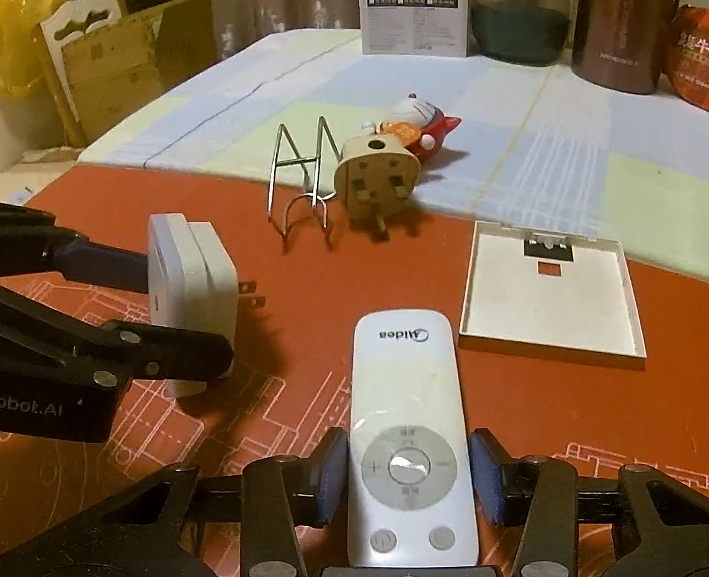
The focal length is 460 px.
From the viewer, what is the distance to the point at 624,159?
31.0 cm

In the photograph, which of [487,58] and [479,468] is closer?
[479,468]

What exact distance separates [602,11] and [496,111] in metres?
0.201

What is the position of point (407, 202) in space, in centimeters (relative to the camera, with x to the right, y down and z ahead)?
(3.2, -5.3, 28.3)

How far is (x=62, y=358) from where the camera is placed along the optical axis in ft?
0.330

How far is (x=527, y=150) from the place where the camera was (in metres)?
0.323

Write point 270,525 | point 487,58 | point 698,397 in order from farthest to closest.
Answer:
point 487,58
point 698,397
point 270,525

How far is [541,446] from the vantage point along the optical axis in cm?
15.7

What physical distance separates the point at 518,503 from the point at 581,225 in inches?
8.24

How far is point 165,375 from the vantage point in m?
0.147

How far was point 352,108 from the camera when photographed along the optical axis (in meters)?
0.404

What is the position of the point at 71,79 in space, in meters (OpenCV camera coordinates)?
(-0.847, -0.626, 1.086)

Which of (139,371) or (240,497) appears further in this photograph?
(139,371)

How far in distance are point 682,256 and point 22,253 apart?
0.338 meters

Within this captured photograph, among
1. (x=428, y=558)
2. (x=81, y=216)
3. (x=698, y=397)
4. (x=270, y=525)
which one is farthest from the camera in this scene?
(x=81, y=216)

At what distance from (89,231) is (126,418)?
0.187 m

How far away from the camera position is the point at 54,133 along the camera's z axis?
1245 mm

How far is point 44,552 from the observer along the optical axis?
52mm

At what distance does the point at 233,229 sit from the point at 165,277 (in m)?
0.127

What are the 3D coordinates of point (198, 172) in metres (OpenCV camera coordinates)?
(-0.126, -0.094, 0.352)

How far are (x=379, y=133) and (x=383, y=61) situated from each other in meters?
0.289

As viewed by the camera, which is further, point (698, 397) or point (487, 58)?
point (487, 58)

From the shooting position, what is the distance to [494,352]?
19.4cm
